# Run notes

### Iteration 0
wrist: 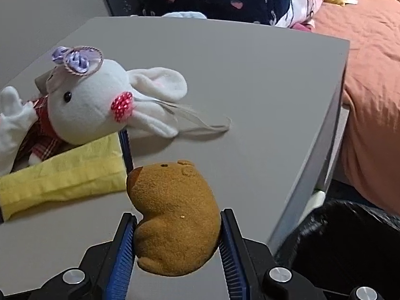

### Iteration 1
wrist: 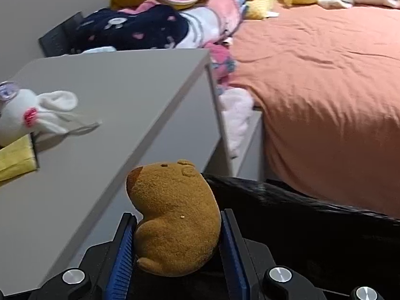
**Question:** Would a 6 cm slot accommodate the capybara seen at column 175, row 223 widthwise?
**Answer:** Yes

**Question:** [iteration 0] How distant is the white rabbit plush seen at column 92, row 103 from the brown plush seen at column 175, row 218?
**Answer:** 15.6 cm

